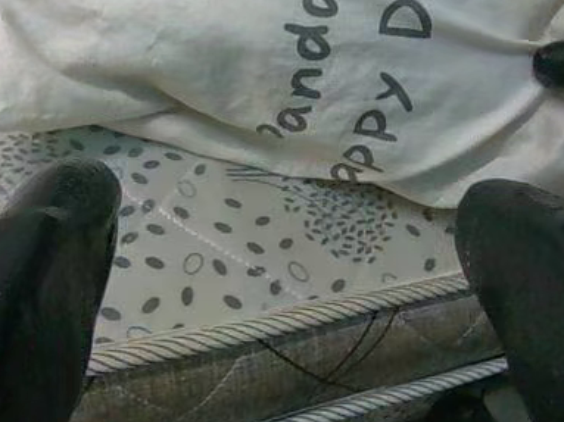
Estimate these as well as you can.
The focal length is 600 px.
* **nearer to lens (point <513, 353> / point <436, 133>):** point <513, 353>
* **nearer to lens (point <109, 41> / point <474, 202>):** point <474, 202>
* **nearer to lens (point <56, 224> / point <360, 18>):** point <56, 224>
